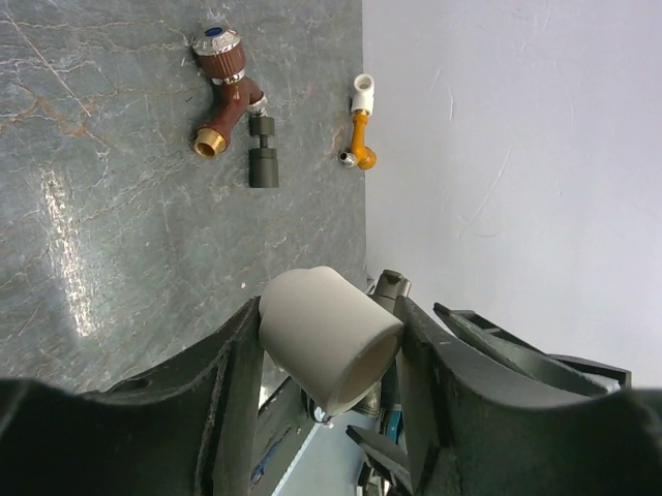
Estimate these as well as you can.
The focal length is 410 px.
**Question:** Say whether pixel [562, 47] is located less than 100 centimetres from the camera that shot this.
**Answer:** Yep

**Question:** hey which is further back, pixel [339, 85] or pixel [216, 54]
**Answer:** Pixel [339, 85]

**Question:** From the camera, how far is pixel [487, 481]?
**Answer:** About 6.4 centimetres

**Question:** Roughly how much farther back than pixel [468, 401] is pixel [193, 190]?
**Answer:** About 27.1 centimetres

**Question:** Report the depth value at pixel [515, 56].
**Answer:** About 72.3 centimetres

